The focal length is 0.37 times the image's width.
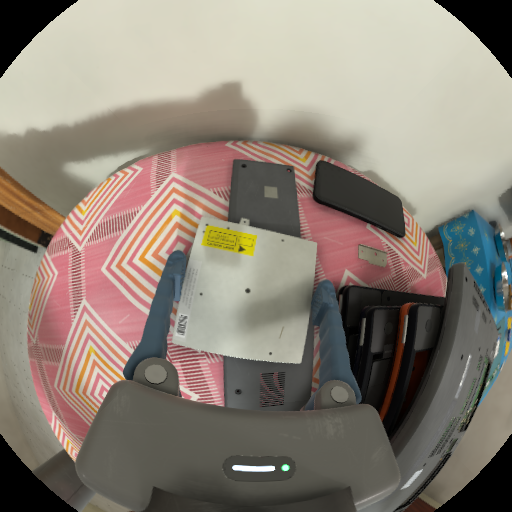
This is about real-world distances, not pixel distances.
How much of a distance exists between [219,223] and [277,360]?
146mm

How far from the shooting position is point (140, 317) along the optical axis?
16.5cm

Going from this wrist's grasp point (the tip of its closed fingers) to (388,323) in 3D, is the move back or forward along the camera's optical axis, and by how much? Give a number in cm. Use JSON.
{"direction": "back", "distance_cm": 3.8}

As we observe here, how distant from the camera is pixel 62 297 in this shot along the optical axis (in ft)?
0.498

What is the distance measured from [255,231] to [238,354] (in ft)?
0.395

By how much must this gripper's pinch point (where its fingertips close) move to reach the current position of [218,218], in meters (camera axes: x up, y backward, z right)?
(0.064, -0.027, -0.038)

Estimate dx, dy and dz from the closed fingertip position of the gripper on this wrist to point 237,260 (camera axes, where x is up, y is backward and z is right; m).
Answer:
(0.018, -0.002, -0.014)

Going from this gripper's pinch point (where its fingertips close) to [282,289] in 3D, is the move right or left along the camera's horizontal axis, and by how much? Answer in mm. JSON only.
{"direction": "right", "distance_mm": 29}

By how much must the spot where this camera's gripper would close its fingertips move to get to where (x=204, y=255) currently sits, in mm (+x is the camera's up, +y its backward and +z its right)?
(23, 1, -45)

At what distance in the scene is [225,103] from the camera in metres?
0.182

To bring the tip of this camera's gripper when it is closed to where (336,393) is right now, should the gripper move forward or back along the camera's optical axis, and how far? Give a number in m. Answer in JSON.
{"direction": "back", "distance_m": 0.115}

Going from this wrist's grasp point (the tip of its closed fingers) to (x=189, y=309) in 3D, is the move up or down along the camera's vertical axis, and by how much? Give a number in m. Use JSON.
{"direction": "down", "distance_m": 0.026}

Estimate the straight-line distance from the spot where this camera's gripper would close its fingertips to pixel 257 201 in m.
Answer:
0.092

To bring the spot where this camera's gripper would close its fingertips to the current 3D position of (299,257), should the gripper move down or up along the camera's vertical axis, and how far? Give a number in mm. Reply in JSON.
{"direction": "up", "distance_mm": 21}

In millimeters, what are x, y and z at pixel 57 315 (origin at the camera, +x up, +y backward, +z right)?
(-82, -144, -273)

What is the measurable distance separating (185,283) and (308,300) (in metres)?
0.120

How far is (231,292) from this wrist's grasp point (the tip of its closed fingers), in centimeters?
2.2

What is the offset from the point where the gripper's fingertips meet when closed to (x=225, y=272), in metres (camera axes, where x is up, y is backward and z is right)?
(0.007, 0.002, -0.024)

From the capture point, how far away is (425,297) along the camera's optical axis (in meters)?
0.180

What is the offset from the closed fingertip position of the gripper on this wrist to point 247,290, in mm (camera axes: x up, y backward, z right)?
(-9, 3, -4)
